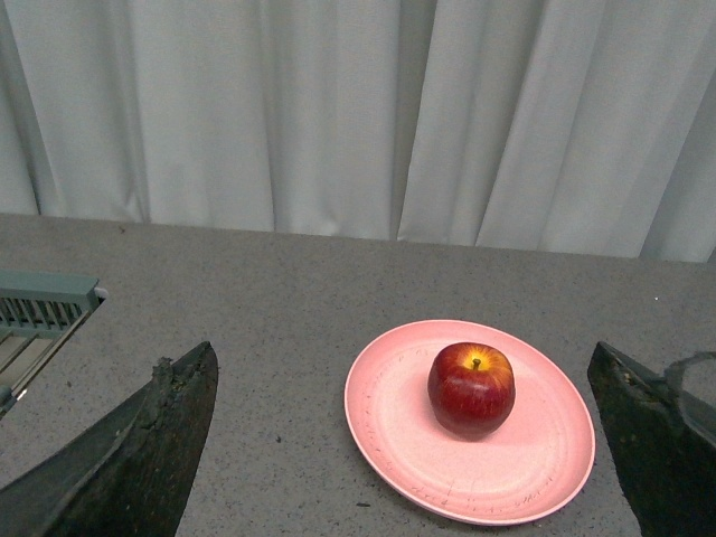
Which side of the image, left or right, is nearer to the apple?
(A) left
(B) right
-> B
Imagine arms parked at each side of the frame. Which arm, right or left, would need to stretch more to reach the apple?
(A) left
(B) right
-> A
